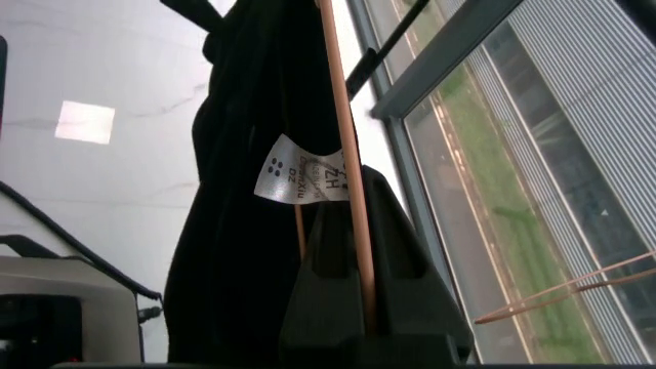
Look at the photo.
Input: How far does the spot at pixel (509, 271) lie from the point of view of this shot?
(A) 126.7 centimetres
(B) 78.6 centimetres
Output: (A) 126.7 centimetres
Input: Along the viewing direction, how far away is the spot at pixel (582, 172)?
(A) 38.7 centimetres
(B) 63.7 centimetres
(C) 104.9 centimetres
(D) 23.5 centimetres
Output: (C) 104.9 centimetres
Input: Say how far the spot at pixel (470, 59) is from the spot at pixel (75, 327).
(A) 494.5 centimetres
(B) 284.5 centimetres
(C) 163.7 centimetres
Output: (C) 163.7 centimetres
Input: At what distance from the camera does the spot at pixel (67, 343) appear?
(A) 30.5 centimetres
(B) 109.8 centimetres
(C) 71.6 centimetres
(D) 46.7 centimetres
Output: (C) 71.6 centimetres
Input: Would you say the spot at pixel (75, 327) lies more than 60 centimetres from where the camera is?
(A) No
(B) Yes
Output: (B) Yes
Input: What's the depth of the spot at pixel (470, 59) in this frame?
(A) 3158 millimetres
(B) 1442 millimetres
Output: (B) 1442 millimetres
